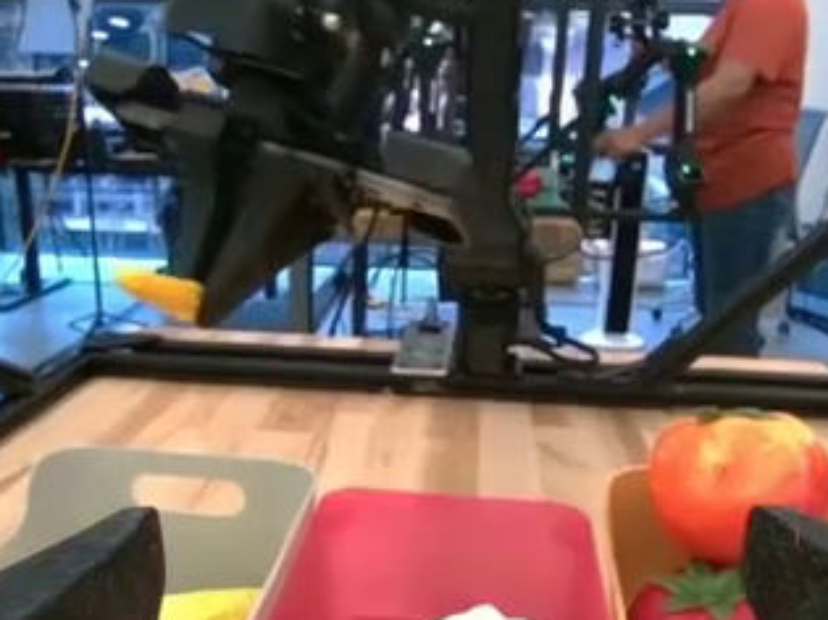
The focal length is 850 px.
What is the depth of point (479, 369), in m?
0.762
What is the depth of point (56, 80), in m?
3.714
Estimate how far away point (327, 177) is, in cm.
33.8
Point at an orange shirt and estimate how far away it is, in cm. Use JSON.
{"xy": [755, 153], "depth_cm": 224.1}
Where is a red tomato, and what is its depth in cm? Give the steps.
Position in the image: (739, 461)
Edge pixels: (658, 519), (813, 435)
Apparent size = sqrt((813 - 658)^2 + (519 - 435)^2) = 176 px
Actual size: about 7.0 cm
Distance from the camera = focal length * actual size / apparent size = 850 * 7.0 / 176 = 33.8 cm
